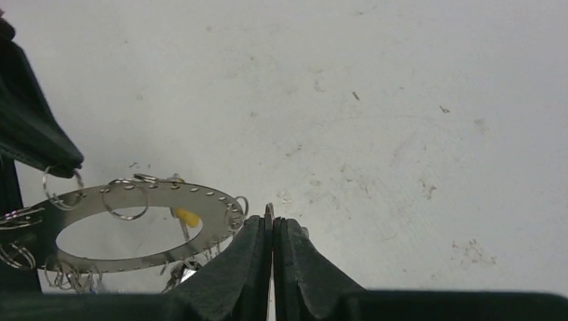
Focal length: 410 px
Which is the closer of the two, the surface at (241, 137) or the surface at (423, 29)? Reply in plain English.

Pretty sure it's the surface at (241, 137).

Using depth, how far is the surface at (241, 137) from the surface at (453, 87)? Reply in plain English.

Roughly 23.3 centimetres in a straight line.

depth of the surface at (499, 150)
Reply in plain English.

39.8 centimetres, roughly.

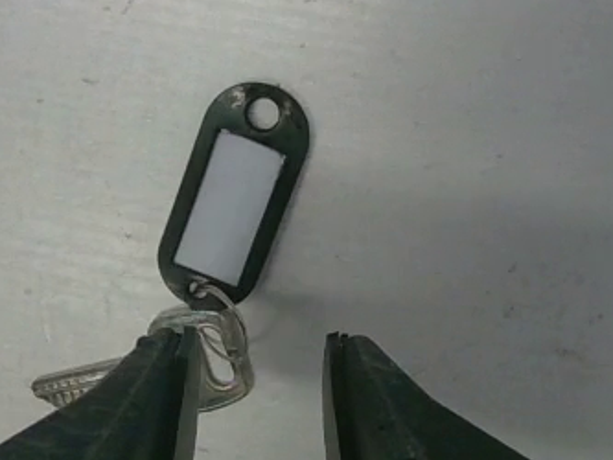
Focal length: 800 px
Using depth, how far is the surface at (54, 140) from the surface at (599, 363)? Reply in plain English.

Roughly 12.3 centimetres in a straight line.

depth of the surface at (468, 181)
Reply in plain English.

15.9 centimetres, roughly.

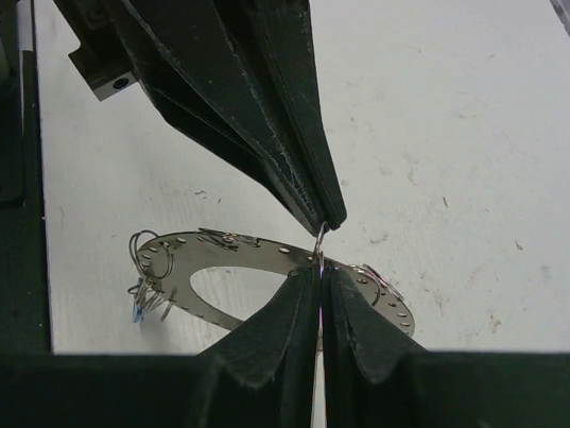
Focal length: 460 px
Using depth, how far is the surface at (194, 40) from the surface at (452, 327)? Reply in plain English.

Roughly 35.1 centimetres in a straight line.

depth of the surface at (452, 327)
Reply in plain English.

39.1 centimetres, roughly.

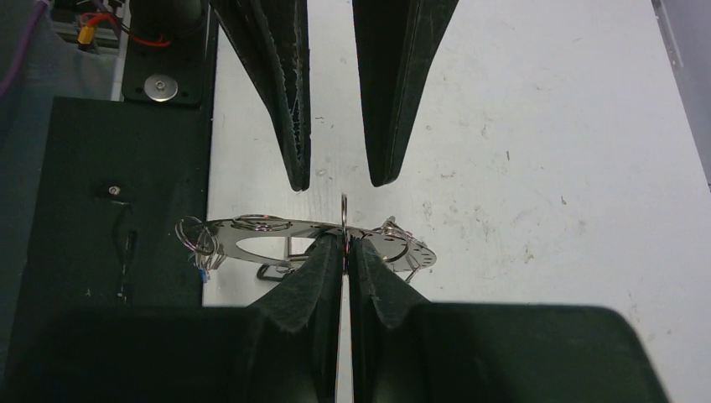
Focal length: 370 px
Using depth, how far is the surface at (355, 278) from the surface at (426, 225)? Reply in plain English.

Roughly 29.9 centimetres in a straight line.

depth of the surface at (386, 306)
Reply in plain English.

7.8 centimetres, roughly.

